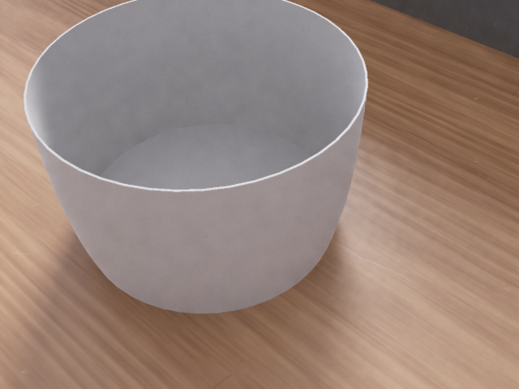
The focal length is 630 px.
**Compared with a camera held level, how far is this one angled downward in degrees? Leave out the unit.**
46

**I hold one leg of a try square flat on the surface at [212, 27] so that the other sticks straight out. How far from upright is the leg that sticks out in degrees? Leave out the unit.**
89

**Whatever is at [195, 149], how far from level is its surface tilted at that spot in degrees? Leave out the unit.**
0

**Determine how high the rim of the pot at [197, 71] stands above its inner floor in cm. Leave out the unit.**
10.1

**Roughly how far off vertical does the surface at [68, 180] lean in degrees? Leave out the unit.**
0

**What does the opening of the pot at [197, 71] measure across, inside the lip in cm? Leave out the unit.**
17.7

